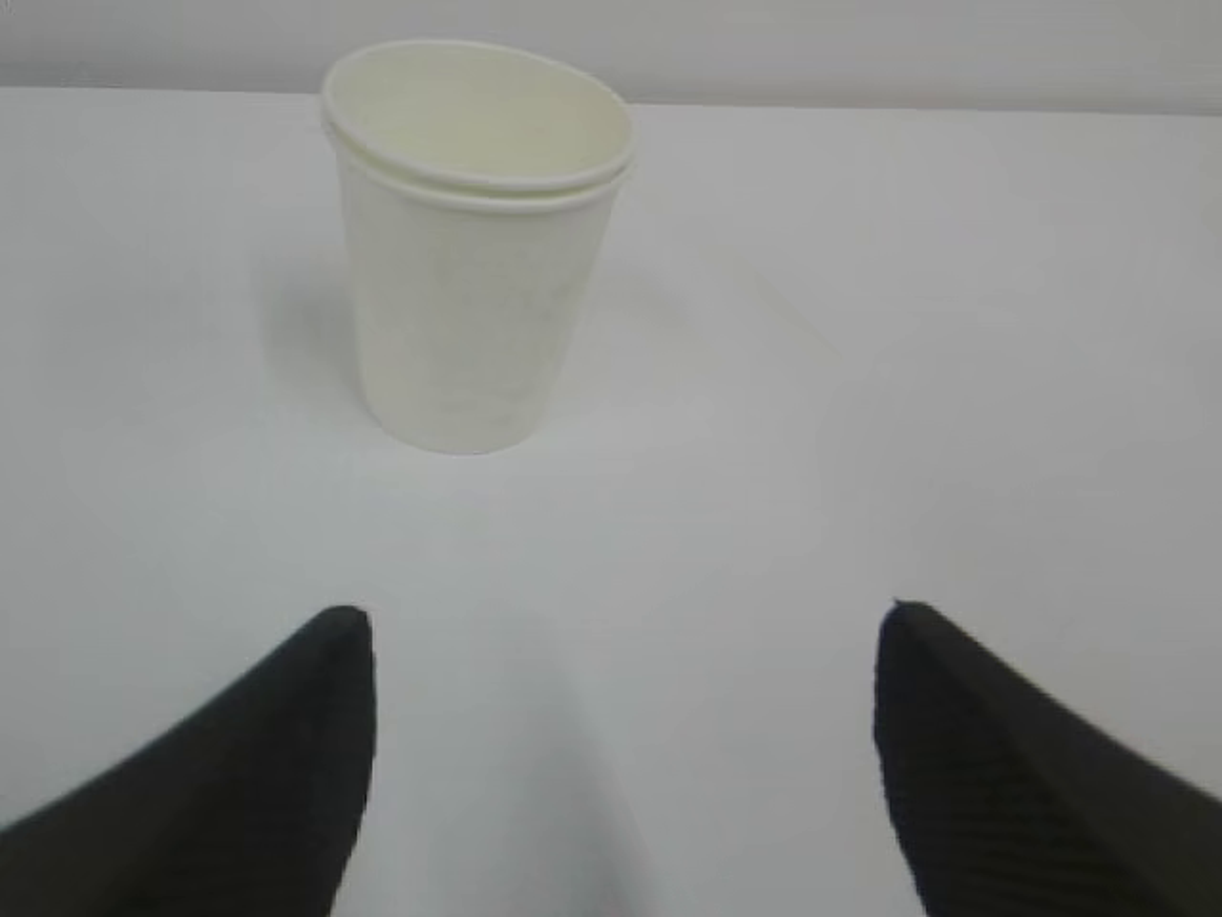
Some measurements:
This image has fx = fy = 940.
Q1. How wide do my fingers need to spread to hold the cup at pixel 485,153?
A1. That'd be about 5.9cm.

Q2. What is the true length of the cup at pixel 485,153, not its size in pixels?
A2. Best guess, 10.5cm.

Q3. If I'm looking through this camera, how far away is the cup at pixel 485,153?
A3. Estimated at 24.9cm.

